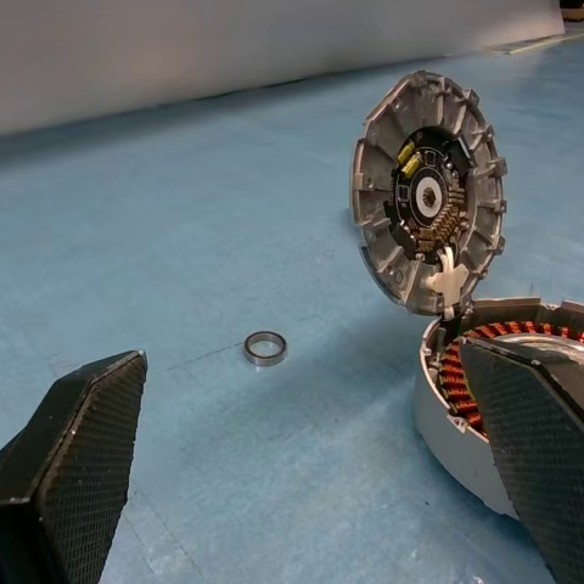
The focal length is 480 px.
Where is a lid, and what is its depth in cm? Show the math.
Pixel: (428, 169)
Opposite edges: (428, 72), (428, 313)
Apparent size = 313 - 72 = 241 px
Real size ≈ 9.1 cm
Depth = focal length * real size / apparent size = 480 * 9.1 / 241 = 18.1 cm
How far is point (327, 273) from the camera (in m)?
0.286
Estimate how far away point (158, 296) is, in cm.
27.0
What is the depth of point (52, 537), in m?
0.064
